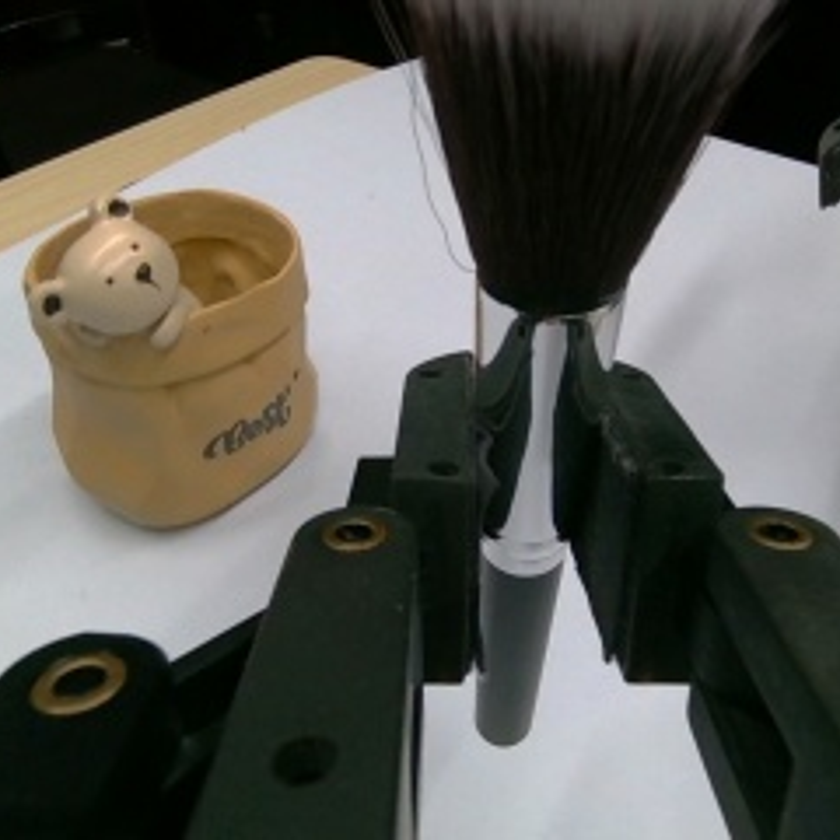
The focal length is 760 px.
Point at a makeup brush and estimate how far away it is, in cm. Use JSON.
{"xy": [547, 159], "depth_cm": 6.8}
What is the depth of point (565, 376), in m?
0.086
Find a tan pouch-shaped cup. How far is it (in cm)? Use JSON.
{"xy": [176, 358], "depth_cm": 20.1}
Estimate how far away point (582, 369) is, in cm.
8.6
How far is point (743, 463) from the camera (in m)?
0.283
